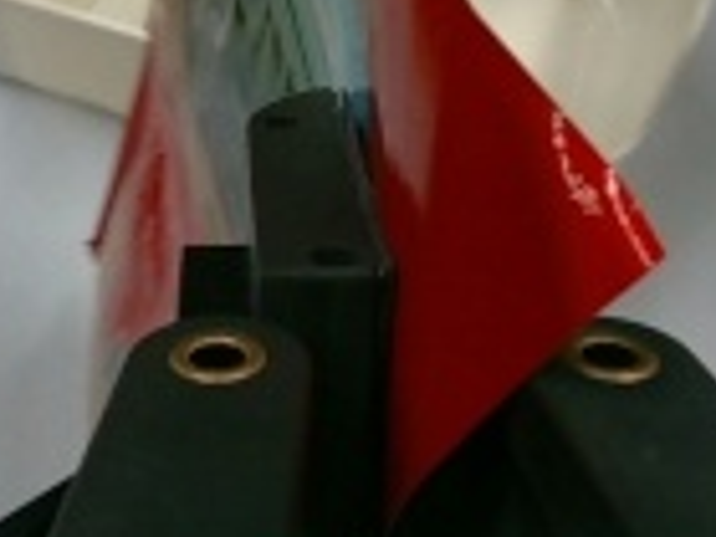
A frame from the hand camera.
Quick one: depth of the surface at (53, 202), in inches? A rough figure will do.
Maybe 13 in.

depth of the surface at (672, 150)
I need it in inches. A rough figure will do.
Its depth is about 15 in.

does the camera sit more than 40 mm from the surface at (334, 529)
Yes

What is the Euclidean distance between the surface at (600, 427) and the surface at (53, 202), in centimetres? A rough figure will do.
It comes to 28 cm.

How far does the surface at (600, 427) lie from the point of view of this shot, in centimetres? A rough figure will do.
7 cm.

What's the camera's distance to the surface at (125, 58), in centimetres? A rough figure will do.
Its depth is about 32 cm.

